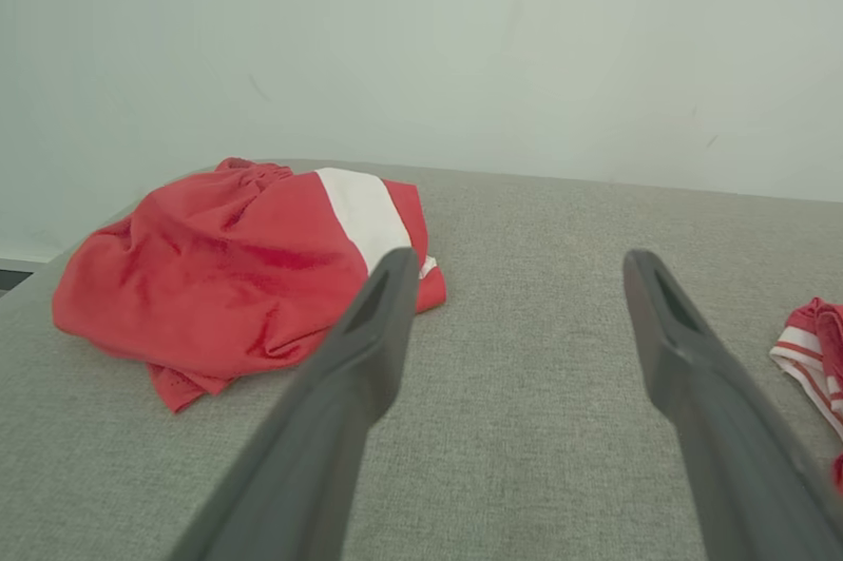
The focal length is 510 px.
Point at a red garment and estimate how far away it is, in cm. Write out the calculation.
Position in the image: (208, 287)
Edges: (81, 336), (417, 196)
Span in pixels = sqrt((417 - 81)^2 + (336 - 196)^2) = 364 px
Physical span: about 19.2 cm
Depth = focal length * physical span / span in pixels = 510 * 19.2 / 364 = 26.9 cm
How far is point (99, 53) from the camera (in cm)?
61.2
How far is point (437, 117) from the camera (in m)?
0.64
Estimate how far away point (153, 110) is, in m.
0.64
